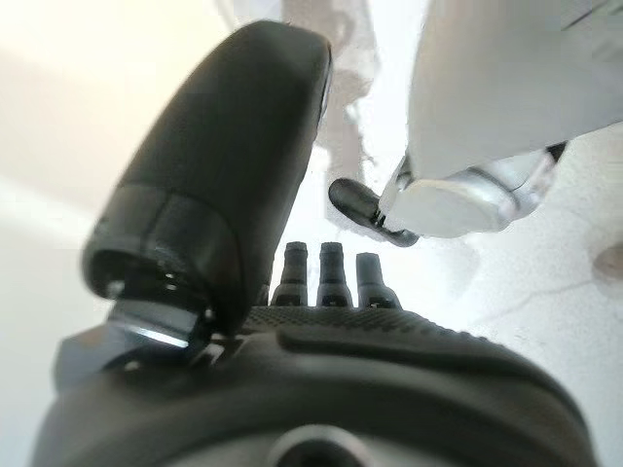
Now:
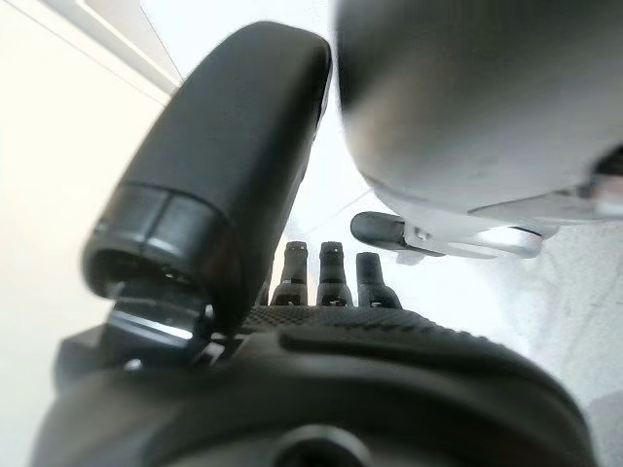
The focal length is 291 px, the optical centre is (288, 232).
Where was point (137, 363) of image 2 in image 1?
moved
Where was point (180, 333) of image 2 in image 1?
moved
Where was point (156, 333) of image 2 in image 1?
moved
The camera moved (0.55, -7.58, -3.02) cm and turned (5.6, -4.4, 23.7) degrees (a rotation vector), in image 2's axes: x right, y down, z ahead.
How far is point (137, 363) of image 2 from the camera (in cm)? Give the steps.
In image 1: it moved, so can't triangulate
Depth ≈ 5.3 cm
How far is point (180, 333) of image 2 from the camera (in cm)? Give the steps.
In image 1: it moved, so can't triangulate
Depth ≈ 5.3 cm
